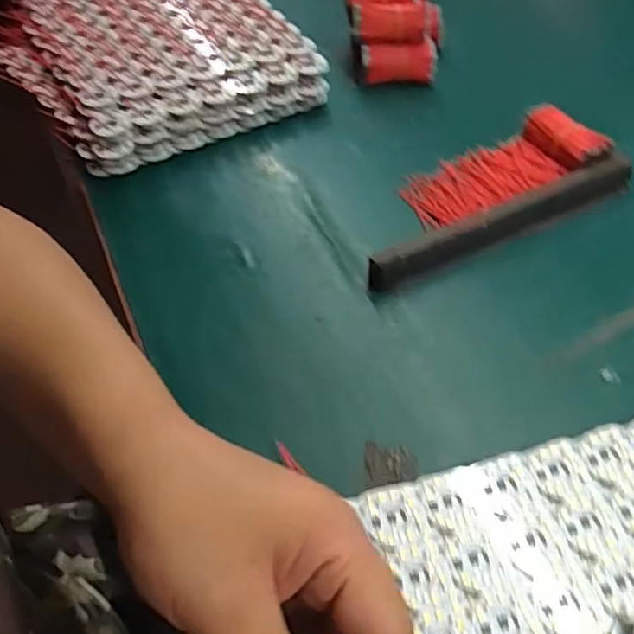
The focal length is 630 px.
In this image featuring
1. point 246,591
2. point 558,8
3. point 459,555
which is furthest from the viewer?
point 558,8

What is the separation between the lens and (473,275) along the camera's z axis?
17.04 inches

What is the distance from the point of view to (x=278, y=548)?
0.653 ft

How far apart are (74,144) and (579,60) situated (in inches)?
37.22

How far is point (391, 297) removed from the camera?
421 mm

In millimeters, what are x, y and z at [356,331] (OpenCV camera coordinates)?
(26, 10, 407)

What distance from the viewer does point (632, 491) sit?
322mm

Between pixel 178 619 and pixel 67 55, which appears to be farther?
pixel 67 55

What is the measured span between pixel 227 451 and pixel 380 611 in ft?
0.242

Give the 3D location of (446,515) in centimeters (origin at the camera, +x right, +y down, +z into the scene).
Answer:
(6.6, 10.0, 31.6)

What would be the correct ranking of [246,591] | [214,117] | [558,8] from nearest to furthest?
[246,591] → [214,117] → [558,8]

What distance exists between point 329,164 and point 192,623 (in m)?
0.413

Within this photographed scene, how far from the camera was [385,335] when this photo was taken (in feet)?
1.323

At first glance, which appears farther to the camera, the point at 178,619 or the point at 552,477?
the point at 552,477

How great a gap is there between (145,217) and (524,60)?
865 mm

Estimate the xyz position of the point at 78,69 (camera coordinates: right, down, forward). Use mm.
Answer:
(-209, -216, 560)

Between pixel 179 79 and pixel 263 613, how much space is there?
18.98 inches

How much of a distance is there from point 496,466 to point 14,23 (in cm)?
59.4

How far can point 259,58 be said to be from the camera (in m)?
0.578

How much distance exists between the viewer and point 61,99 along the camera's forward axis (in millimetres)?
552

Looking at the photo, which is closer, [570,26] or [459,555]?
[459,555]

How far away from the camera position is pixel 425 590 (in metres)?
0.292

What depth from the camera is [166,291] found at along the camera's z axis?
436 millimetres
